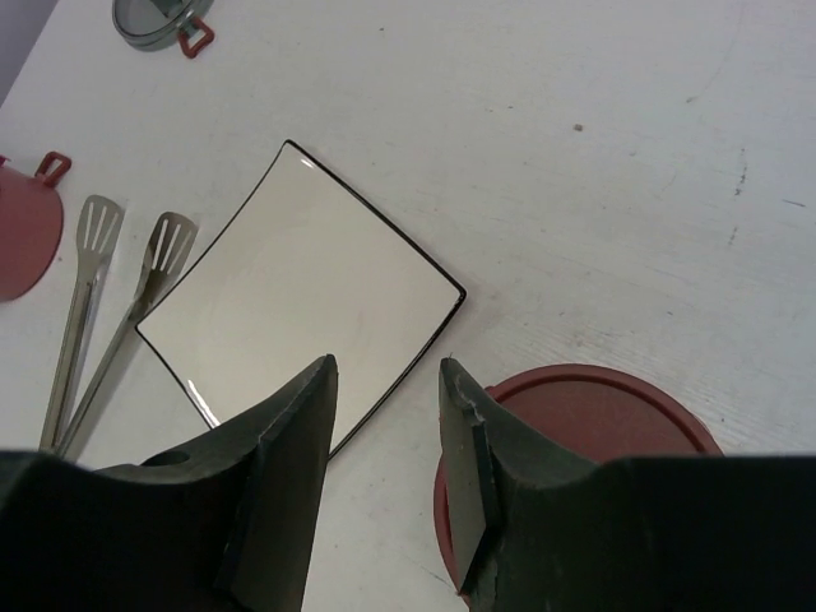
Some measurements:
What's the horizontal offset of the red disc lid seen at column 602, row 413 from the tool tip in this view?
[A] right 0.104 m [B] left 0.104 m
[A] right 0.104 m
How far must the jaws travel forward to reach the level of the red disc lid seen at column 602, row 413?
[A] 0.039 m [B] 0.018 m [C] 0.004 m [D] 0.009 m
[A] 0.039 m
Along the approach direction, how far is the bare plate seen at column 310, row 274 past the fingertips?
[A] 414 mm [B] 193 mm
[B] 193 mm
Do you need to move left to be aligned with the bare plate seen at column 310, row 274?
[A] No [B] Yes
[B] Yes
